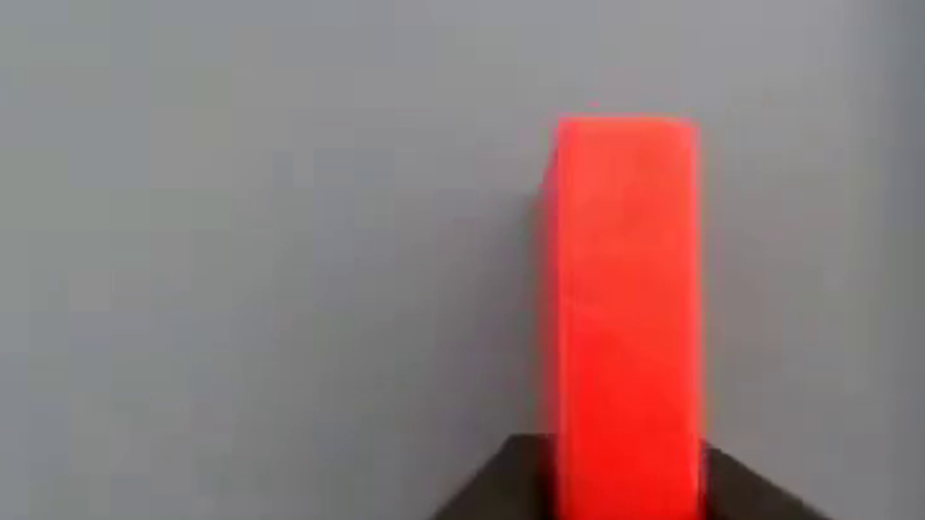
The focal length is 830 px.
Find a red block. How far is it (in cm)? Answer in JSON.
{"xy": [623, 322], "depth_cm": 8.3}
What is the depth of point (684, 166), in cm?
8.4
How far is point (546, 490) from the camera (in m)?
0.090
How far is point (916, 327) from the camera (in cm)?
10.7
